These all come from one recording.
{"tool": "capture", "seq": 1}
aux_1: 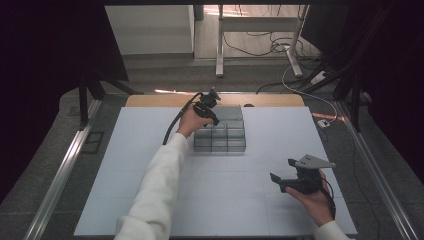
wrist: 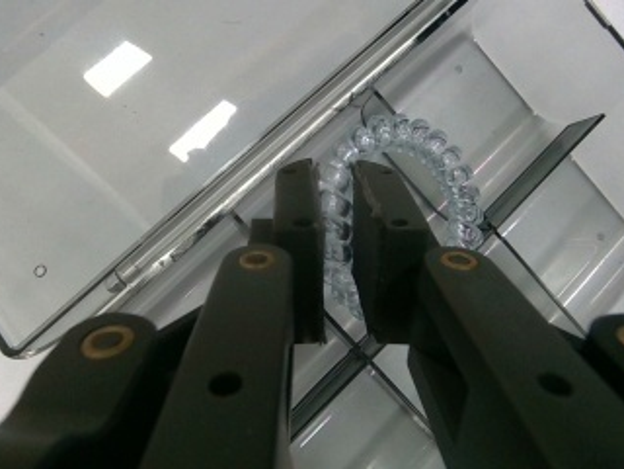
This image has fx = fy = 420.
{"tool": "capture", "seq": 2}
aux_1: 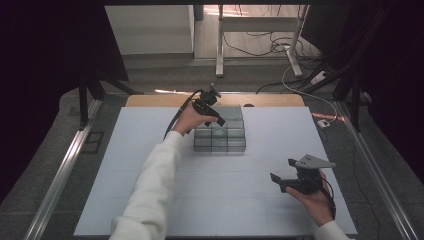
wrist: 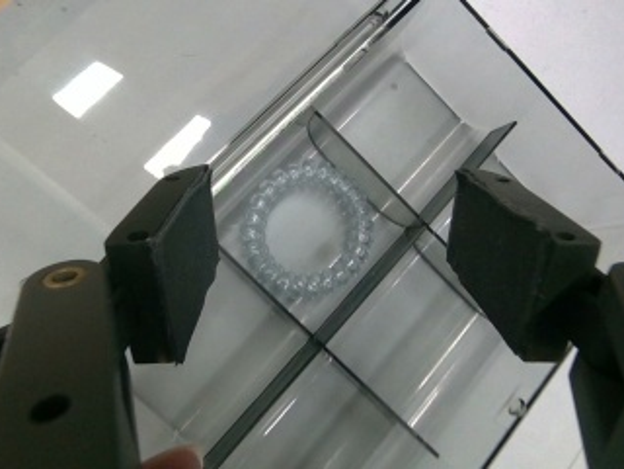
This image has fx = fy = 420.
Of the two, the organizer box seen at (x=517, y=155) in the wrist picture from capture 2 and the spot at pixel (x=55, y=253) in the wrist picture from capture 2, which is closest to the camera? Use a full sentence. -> Of the organizer box seen at (x=517, y=155) in the wrist picture from capture 2 and the spot at pixel (x=55, y=253) in the wrist picture from capture 2, nearest the camera position is the spot at pixel (x=55, y=253) in the wrist picture from capture 2.
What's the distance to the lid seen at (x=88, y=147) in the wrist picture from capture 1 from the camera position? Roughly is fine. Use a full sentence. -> The lid seen at (x=88, y=147) in the wrist picture from capture 1 has a depth from the camera of 6 in.
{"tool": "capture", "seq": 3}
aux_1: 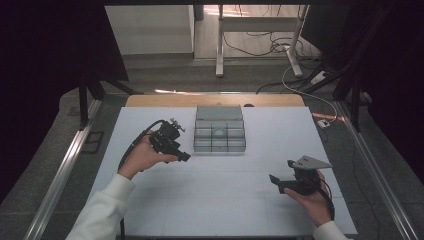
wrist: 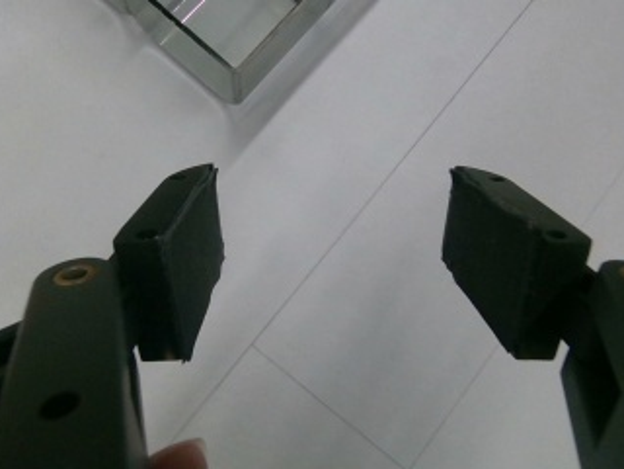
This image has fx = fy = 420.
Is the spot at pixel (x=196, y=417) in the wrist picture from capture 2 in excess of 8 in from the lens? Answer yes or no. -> No.
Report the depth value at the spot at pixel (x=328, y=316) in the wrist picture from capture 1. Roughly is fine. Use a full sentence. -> The spot at pixel (x=328, y=316) in the wrist picture from capture 1 has a depth from the camera of 6 in.
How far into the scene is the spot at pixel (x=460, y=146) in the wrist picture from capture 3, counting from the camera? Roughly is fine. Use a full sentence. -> In camera coordinates, the spot at pixel (x=460, y=146) in the wrist picture from capture 3 has a depth of 8 in.
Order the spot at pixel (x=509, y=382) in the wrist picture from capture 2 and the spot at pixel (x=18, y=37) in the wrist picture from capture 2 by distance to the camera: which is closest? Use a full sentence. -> Of the two, the spot at pixel (x=509, y=382) in the wrist picture from capture 2 and the spot at pixel (x=18, y=37) in the wrist picture from capture 2, the one nearest the camera is the spot at pixel (x=18, y=37) in the wrist picture from capture 2.
